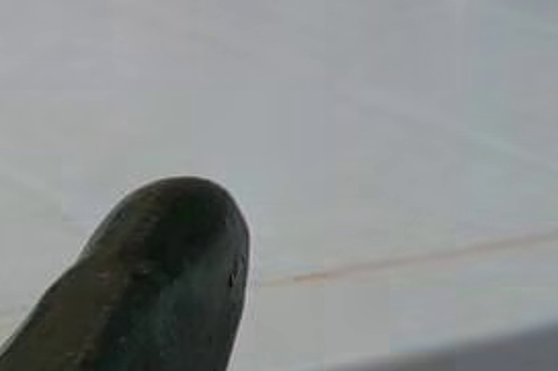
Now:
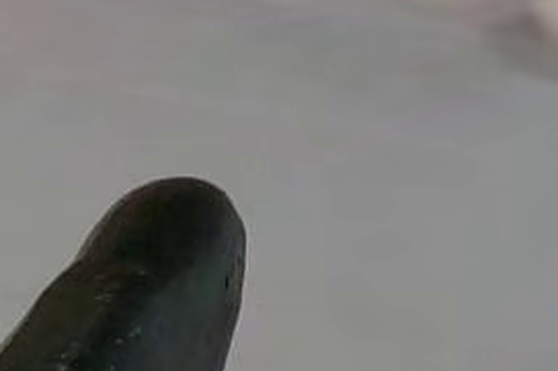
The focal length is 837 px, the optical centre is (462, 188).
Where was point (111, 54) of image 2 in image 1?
out of view
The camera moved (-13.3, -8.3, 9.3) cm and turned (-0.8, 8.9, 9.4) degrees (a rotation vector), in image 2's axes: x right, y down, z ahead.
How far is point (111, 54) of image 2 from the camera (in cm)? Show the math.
In image 1: out of view, so can't triangulate
Estimated depth ≈ 29.4 cm
